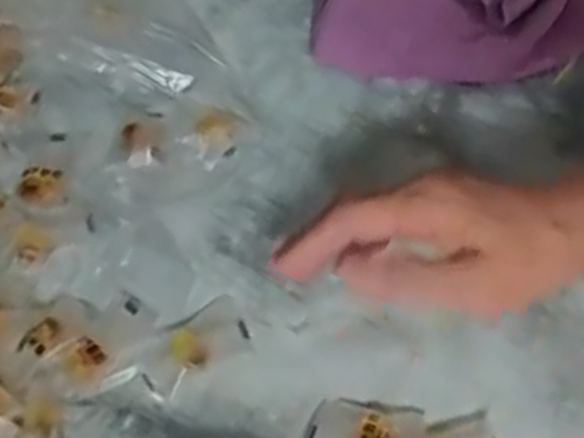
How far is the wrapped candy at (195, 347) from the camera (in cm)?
43.4
